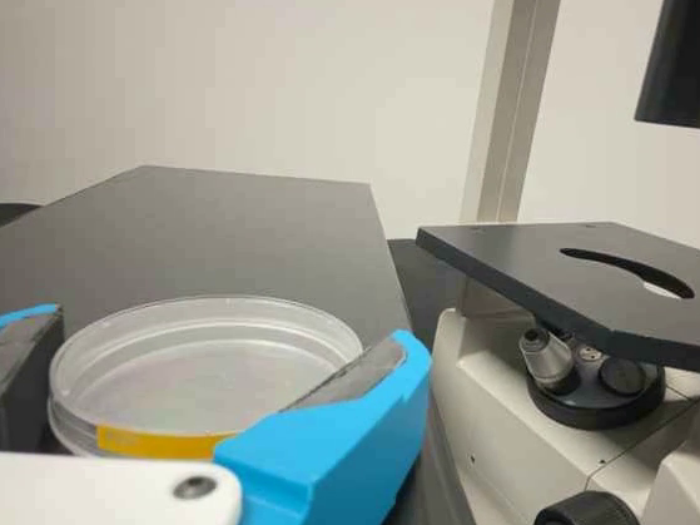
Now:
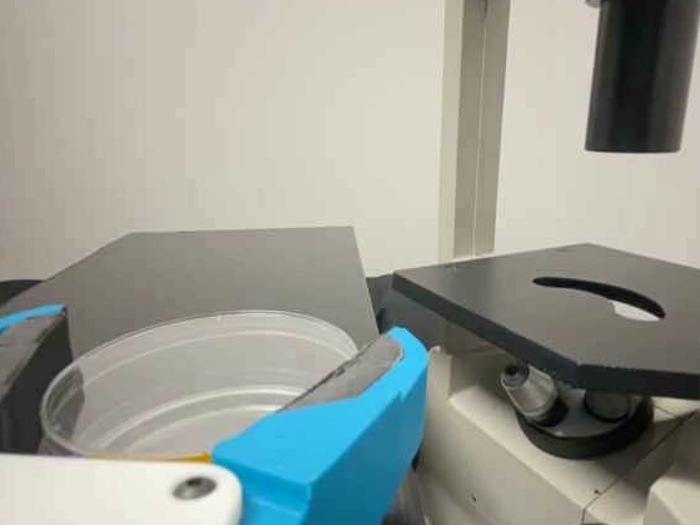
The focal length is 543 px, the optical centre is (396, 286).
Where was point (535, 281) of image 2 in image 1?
[562, 251]
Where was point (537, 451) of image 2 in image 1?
[545, 418]
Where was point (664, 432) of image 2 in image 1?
[674, 412]
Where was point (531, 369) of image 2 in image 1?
[552, 336]
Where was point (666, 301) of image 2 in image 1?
[695, 283]
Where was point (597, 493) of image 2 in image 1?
[603, 462]
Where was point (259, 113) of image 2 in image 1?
[283, 59]
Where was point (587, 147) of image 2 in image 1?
[637, 117]
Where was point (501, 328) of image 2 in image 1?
[531, 290]
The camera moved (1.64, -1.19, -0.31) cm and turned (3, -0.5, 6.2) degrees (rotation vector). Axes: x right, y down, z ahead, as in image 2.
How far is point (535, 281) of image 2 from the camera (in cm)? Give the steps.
Match in image 1: (562, 251)
Lens distortion: small
With the camera's turn undone = (562, 251) rotated by (-3, 0.5, -6.2) degrees = (563, 261)
Parallax in x = 563 - 535 = 28 px
Pixels from centre = 563 - 396 = 167 px
Depth = (focal length * move right - pixels from centre * move ahead) / parallax = (543 * 1.64 - 167 * (-0.31)) / 28 = (890.52 - (-51.77)) / 28 = 942.29 / 28 = 33.7 cm
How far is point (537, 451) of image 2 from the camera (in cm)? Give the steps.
Match in image 1: (545, 418)
Lens distortion: small
With the camera's turn undone = (545, 418) rotated by (-3, 0.5, -6.2) degrees = (567, 431)
Parallax in x = 567 - 537 = 30 px
Pixels from centre = 567 - 396 = 171 px
Depth = (focal length * move right - pixels from centre * move ahead) / parallax = (543 * 1.64 - 171 * (-0.31)) / 30 = (890.52 - (-53.01)) / 30 = 943.53 / 30 = 31.5 cm
